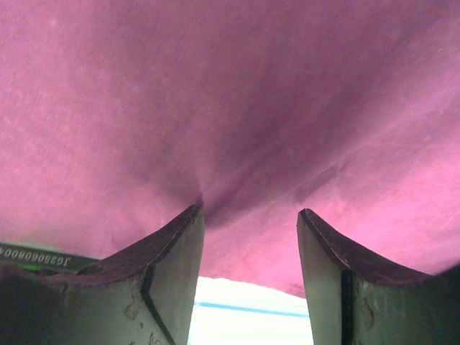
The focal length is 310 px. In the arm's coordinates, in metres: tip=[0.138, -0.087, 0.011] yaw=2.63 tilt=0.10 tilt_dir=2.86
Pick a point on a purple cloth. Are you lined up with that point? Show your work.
Purple cloth: at (368, 111)
Spot straight below the gripper: (247, 199)
Gap right in the picture ≈ 0.045 m
Gap up in the picture ≈ 0.054 m
Picture right, in the arm's axes = (cos(yaw), sin(yaw)) = (cos(2.63), sin(2.63)) = (-0.872, 0.490)
Picture up, in the arm's axes = (-sin(yaw), cos(yaw)) = (-0.490, -0.872)
Move = gap right · picture right + gap up · picture up = 0.045 · (-0.872, 0.490) + 0.054 · (-0.490, -0.872) = (-0.066, -0.025) m
Goal = tip + move = (0.138, -0.087) + (-0.066, -0.025) = (0.072, -0.112) m
Distance to move = √((-0.066)² + (-0.025)²) = 0.071 m
Lined up (within 0.02 m)? 0.071 ≥ 0.02, so no
